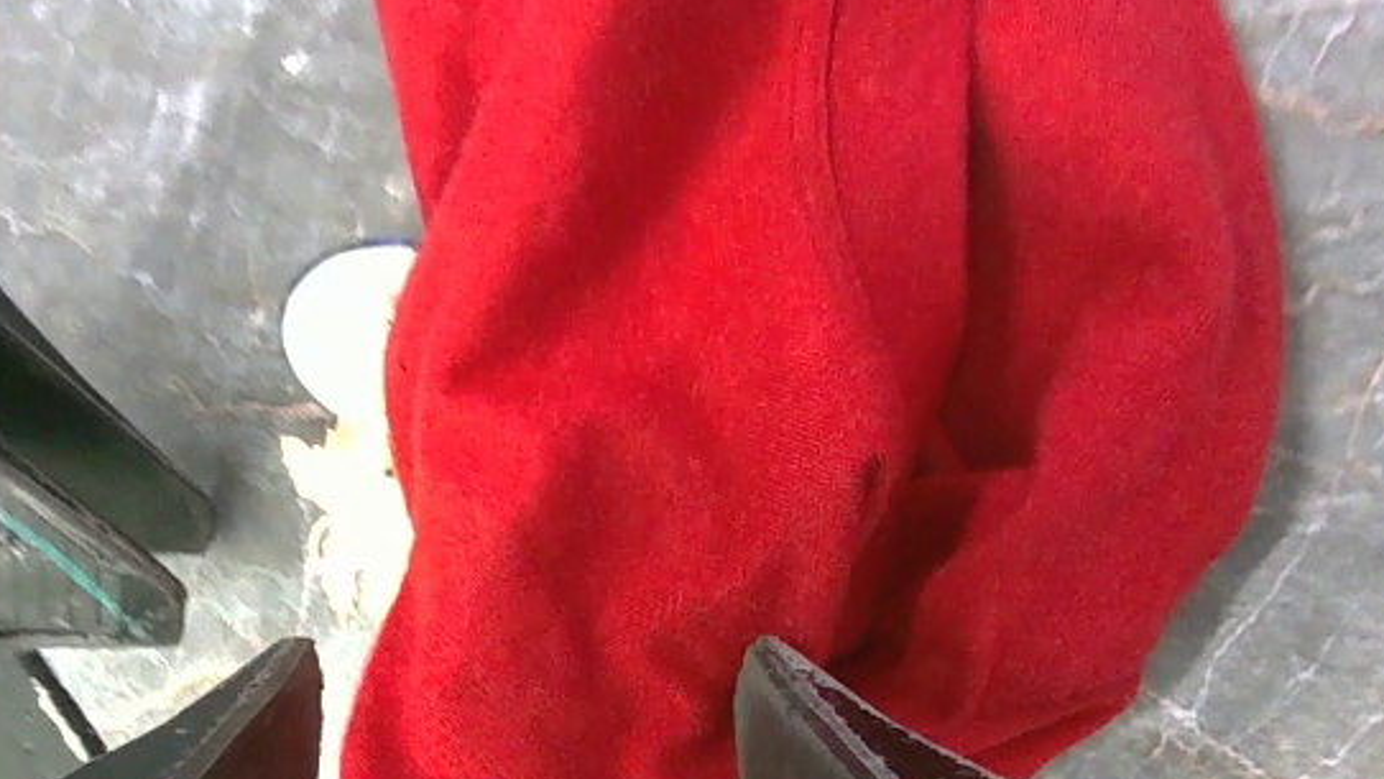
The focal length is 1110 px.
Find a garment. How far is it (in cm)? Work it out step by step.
Pixel: (739, 302)
Edges: (407, 504), (1203, 571)
Size in the image = √((1203 − 407)² + (571 − 504)²) = 799 px
True size ≈ 11.1 cm
Distance = focal length × true size / size in the image = 1110 × 11.1 / 799 = 15.4 cm
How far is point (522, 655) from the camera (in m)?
0.158
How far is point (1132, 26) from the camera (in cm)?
14.3
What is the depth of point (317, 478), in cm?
23.5
